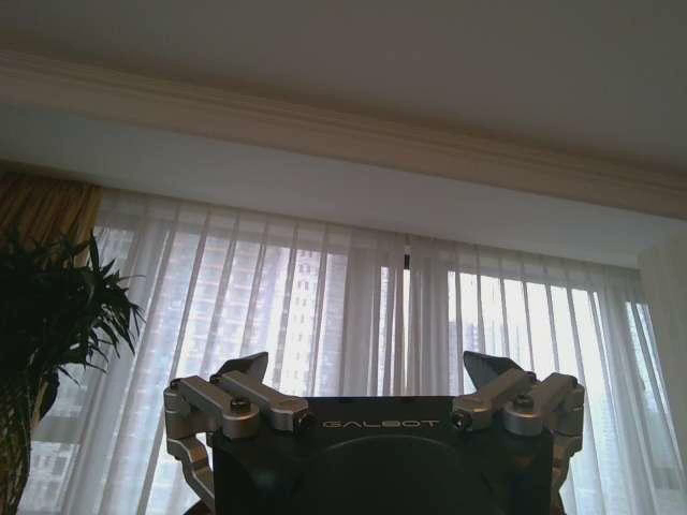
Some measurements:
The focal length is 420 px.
Give a pixel on any white curtains, and its distance along the optical axis in metres.
(x=354, y=311), 2.6 m
Quick one: depth of the spot at (x=365, y=343) (metres)?
2.5
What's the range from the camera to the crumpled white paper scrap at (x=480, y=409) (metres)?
Not visible
0.9 m — is the spot at (x=156, y=78) closer than that to the camera? (Y/N)
N
